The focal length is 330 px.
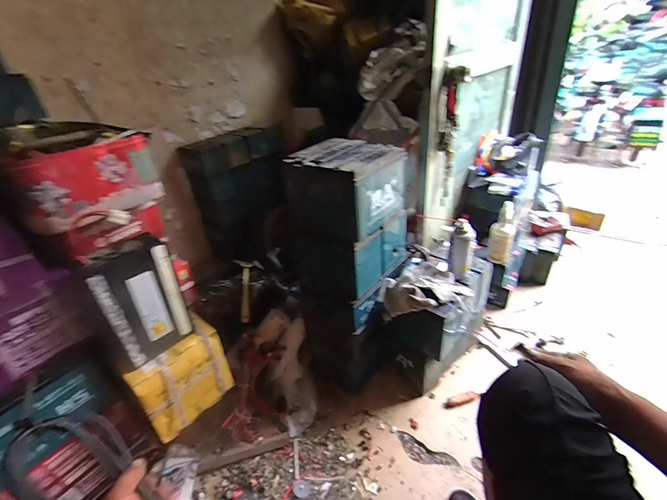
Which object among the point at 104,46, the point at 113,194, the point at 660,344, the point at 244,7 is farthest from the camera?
the point at 244,7

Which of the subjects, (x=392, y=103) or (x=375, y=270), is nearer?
(x=375, y=270)

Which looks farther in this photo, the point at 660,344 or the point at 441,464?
the point at 660,344

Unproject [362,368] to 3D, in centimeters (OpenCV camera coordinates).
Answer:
(9.4, 38.7, 107.7)

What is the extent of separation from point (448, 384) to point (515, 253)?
0.58m

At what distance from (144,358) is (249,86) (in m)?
1.09

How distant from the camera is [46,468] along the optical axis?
2.157 ft

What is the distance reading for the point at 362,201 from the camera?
0.74m

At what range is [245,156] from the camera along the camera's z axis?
1.27 m

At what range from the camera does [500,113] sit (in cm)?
131.6

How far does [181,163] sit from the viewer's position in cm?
123.5

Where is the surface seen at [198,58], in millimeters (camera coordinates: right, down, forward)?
(-469, -664, 1147)

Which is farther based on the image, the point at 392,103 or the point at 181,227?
the point at 181,227

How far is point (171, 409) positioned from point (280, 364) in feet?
1.19

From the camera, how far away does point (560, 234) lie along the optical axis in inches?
52.58

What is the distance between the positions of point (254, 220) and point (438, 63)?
2.641 ft

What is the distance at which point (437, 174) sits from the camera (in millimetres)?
1121

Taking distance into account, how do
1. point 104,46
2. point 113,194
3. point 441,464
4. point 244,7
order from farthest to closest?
point 244,7
point 104,46
point 441,464
point 113,194

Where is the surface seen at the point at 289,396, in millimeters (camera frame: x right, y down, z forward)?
(-133, 447, 1008)

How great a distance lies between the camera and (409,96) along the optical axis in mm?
1086

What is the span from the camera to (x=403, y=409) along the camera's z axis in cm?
99.2

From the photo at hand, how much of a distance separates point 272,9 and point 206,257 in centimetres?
103.3

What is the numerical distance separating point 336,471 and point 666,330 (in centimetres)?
117.7
